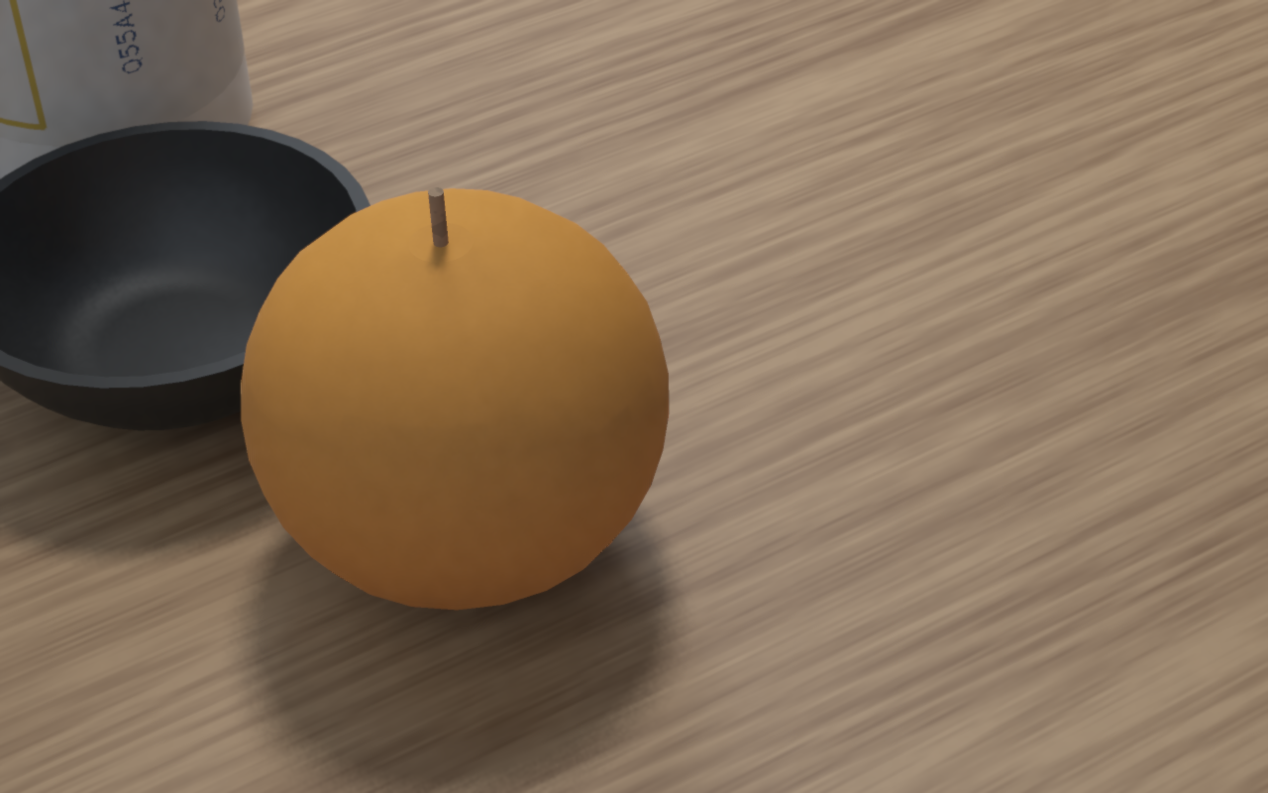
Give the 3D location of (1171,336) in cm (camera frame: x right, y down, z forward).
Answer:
(10.8, -1.2, 44.1)

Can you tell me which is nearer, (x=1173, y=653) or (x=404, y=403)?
(x=404, y=403)

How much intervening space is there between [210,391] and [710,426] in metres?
0.095

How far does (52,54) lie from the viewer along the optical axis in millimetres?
458

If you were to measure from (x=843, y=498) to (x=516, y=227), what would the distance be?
0.087 meters

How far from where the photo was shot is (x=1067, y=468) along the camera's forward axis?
41.3 cm

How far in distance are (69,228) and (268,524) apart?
0.087 m

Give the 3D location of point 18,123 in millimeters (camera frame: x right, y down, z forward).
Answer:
(-132, -59, 471)

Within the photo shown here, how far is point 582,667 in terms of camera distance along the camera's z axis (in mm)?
379

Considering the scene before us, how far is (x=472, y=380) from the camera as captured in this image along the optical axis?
345 millimetres

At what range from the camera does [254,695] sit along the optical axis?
37.6cm

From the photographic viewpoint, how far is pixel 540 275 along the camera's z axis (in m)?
0.356

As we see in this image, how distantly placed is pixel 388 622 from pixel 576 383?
6.5 cm

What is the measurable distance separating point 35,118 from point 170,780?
17.1 centimetres

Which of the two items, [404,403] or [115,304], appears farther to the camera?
[115,304]

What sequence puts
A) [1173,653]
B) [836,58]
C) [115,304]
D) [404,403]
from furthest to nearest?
[836,58] > [115,304] > [1173,653] > [404,403]

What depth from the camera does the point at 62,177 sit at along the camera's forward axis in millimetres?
448

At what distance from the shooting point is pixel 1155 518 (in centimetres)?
40.3

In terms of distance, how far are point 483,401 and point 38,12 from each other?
0.166 m

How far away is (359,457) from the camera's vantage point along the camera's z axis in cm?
34.7

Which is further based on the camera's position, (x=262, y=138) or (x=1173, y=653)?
(x=262, y=138)

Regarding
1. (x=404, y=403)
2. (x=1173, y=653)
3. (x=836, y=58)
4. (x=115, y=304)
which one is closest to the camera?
(x=404, y=403)

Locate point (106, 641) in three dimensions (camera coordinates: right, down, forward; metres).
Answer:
(-0.093, 0.043, 0.386)
